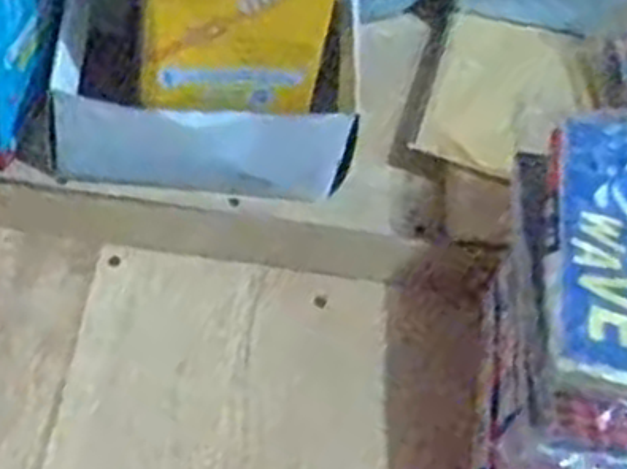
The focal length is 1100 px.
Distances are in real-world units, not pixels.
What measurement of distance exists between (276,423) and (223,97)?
19.3 centimetres

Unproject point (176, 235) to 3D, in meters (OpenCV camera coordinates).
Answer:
(-0.086, 0.000, 0.688)

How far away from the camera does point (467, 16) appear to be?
0.800m

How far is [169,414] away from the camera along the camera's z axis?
636 millimetres

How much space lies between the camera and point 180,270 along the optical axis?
2.242ft

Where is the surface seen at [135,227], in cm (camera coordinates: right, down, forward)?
(-11.2, -0.4, 68.4)

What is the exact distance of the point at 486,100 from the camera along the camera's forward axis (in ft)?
2.450

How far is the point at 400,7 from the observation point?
0.803m

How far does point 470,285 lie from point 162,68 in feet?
0.770

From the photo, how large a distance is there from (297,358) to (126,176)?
156mm

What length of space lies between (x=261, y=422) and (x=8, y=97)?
9.70 inches

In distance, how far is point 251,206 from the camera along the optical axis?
72.2 centimetres

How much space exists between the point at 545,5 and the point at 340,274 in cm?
26.0

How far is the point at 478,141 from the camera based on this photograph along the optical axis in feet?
2.412

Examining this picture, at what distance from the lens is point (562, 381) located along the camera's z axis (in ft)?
1.802

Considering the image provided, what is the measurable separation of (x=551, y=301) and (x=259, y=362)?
7.18 inches

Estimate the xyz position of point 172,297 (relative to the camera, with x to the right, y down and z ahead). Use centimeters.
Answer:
(-8.7, 3.8, 67.2)

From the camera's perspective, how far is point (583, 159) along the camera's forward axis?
0.620 meters
